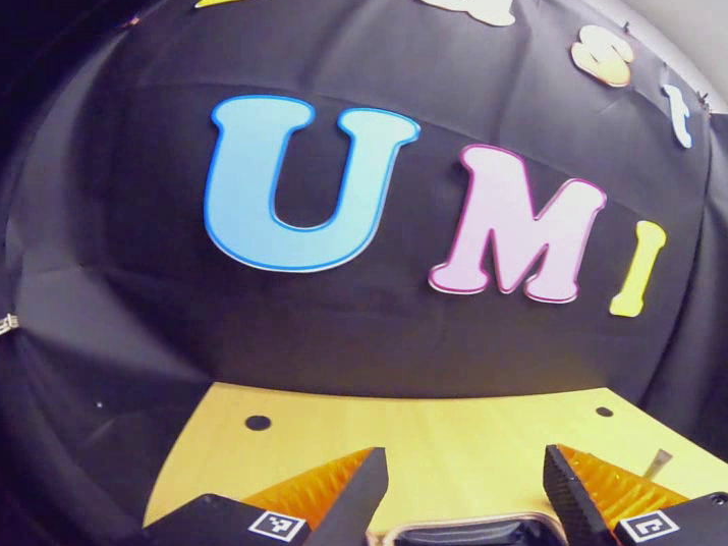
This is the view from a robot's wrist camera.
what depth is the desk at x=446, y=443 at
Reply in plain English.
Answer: The camera depth at the desk at x=446, y=443 is 53.1 centimeters.
